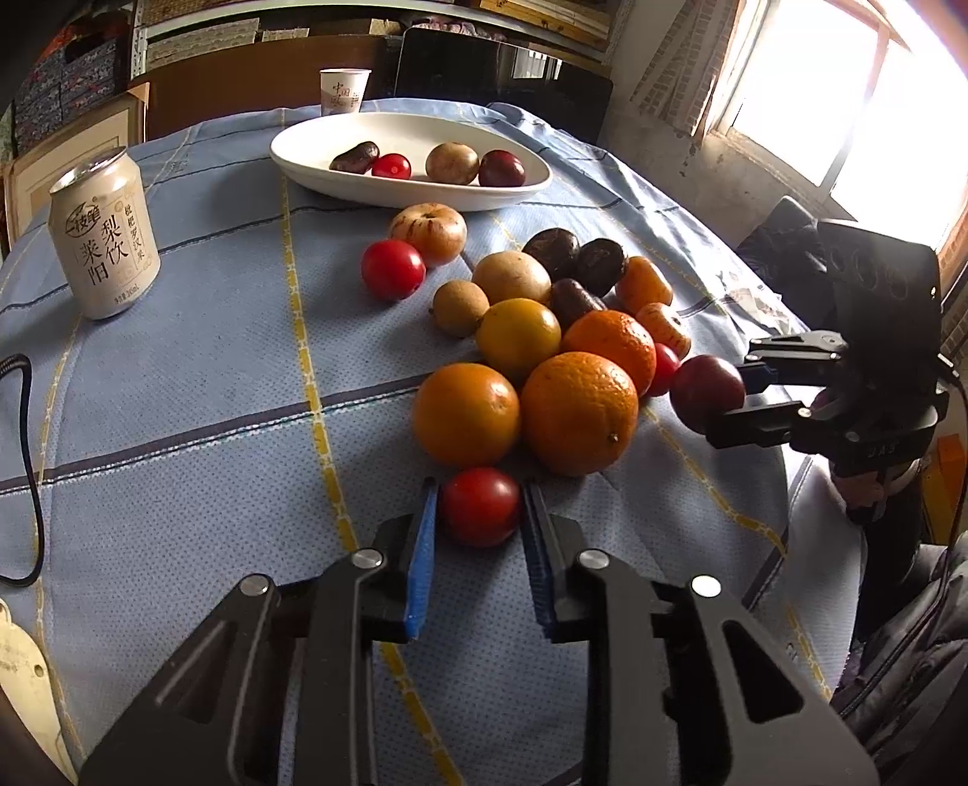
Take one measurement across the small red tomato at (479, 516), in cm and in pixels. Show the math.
True size: about 2.5 cm
Endpoints: (479, 467), (479, 548)
Size in the image = 548 - 467 = 81 px
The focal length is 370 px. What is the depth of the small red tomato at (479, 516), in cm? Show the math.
Distance = focal length * true size / size in the image = 370 * 2.5 / 81 = 11.4 cm
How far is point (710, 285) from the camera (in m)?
0.32
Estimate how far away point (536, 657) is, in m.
0.10
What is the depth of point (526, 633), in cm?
10.1
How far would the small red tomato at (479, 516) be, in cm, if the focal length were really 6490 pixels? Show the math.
Distance = focal length * true size / size in the image = 6490 * 2.5 / 81 = 200.3 cm
